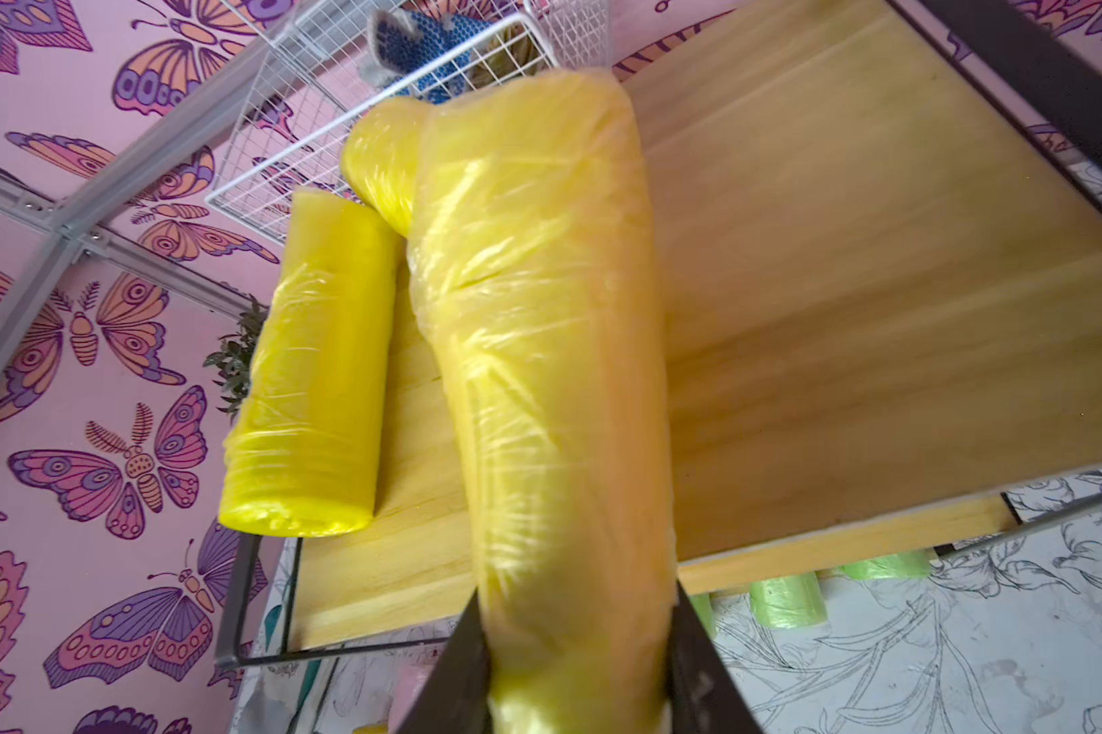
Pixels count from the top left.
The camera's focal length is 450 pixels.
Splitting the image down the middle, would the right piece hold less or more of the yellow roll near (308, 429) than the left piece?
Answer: less
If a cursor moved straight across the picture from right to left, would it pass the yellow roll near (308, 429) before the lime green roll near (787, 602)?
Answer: no
